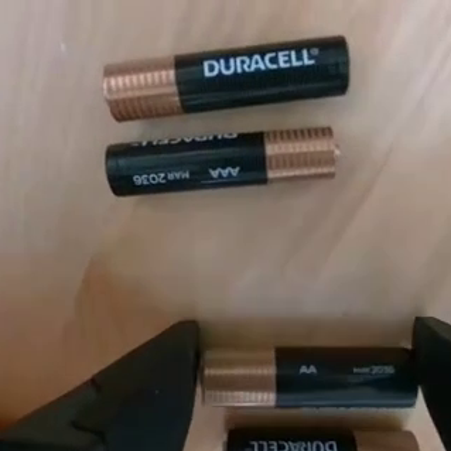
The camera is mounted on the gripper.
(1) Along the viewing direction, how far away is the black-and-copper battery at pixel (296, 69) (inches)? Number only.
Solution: 3
